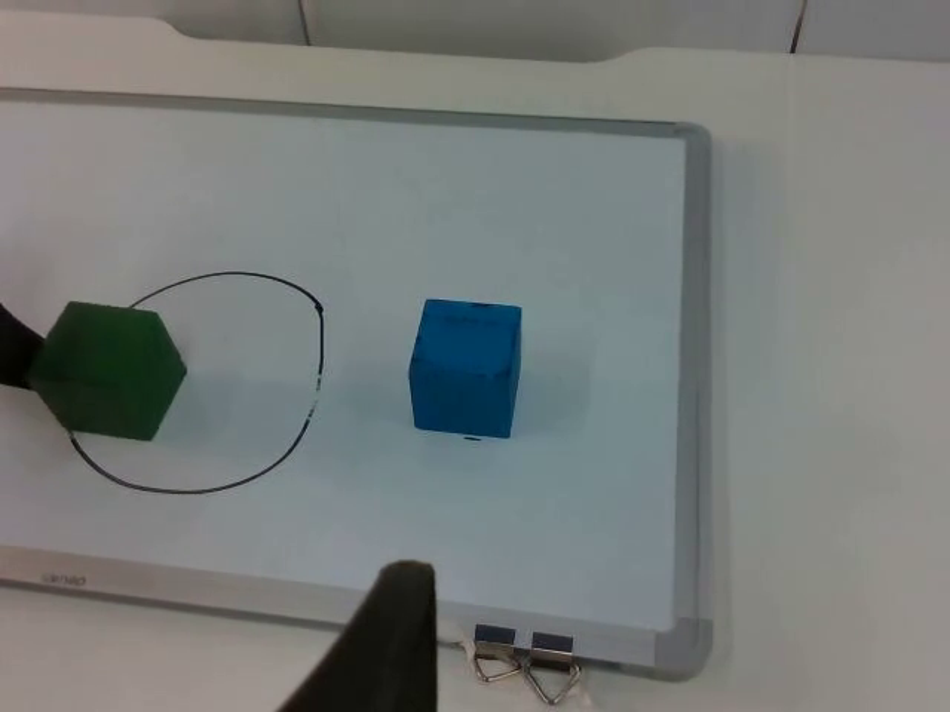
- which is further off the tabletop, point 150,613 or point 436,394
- Point 436,394.
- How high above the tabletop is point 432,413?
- 0.021 metres.
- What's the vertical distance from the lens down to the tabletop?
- 0.385 metres.
